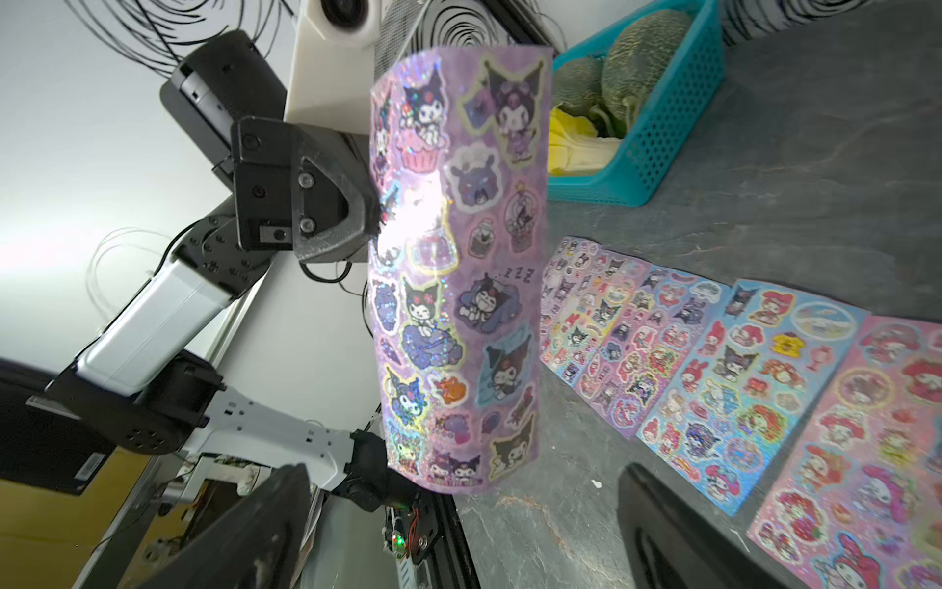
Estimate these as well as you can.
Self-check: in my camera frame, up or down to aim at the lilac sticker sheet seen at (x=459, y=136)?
up
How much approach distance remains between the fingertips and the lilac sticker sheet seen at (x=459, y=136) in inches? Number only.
1.9
